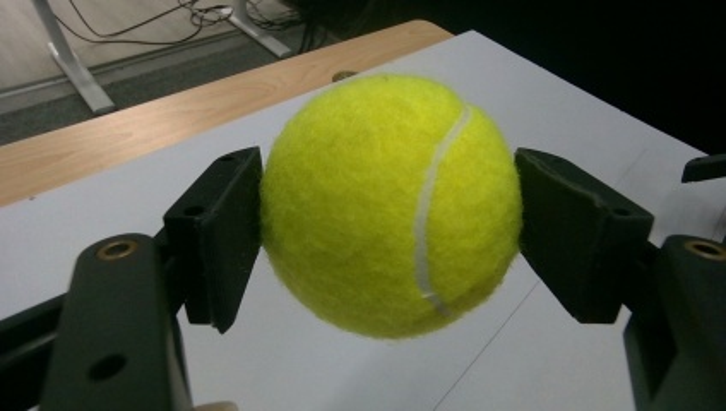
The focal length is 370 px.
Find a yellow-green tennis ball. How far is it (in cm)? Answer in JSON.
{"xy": [391, 201], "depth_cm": 7.9}
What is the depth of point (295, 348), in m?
0.234
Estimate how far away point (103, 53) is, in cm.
161.3
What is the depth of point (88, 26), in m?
1.715
